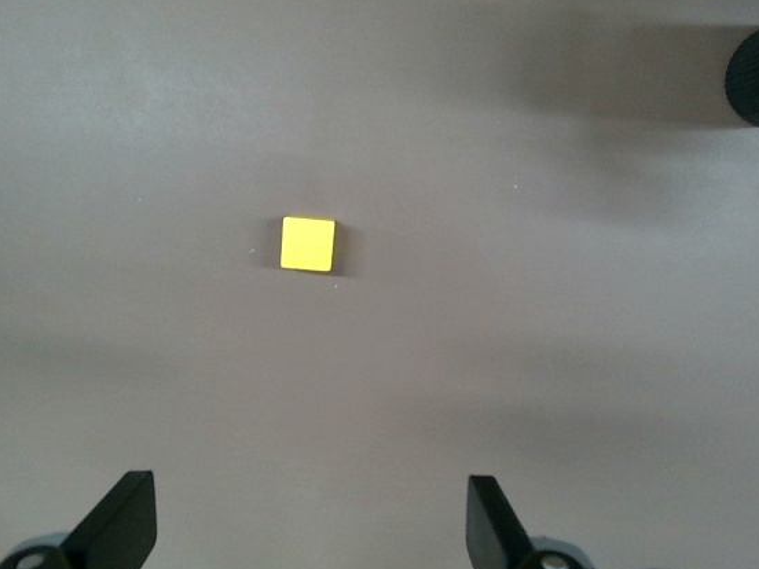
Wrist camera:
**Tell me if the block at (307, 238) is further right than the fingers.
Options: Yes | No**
No

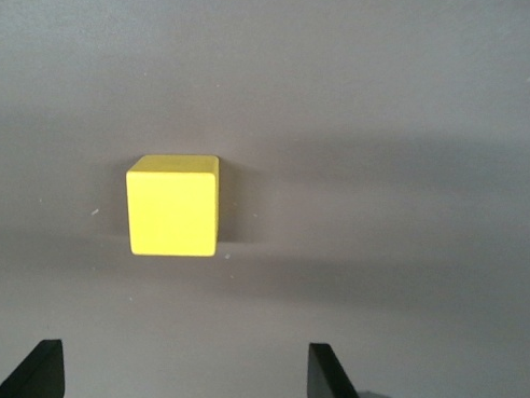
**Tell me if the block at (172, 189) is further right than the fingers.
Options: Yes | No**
No

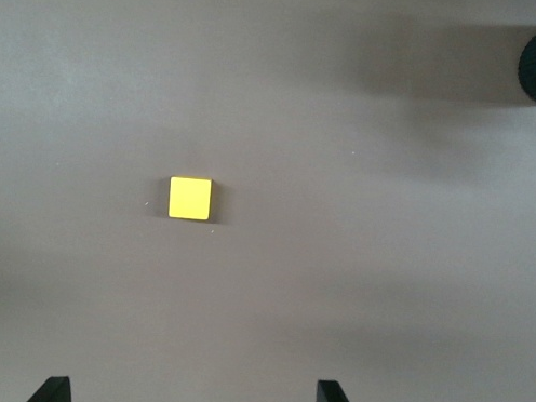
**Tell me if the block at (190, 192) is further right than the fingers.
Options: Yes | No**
No

